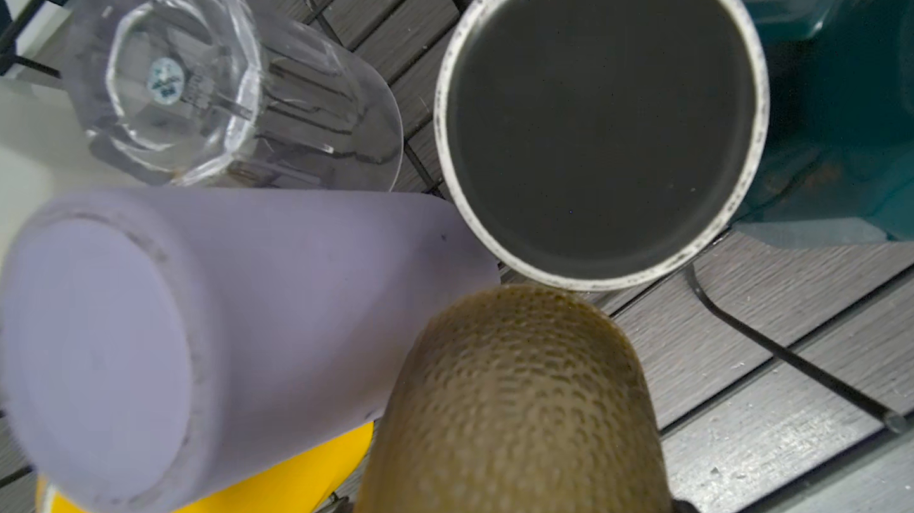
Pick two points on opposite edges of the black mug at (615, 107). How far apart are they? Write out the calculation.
True span ~ 7.9 cm
Edges: (434, 107), (768, 107)
Apparent span = 768 - 434 = 334 px
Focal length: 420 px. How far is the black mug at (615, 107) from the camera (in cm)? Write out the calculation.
Depth = focal length * true span / apparent span = 420 * 7.9 / 334 = 9.9 cm
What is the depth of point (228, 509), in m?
0.14
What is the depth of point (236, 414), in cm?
8.0
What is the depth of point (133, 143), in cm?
13.5
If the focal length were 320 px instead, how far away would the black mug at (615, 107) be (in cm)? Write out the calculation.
Depth = focal length * true span / apparent span = 320 * 7.9 / 334 = 7.6 cm
